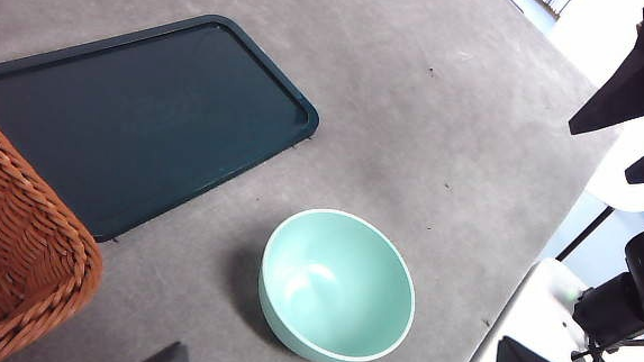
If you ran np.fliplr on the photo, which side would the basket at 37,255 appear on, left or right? Right.
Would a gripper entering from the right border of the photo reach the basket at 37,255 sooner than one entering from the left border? No.
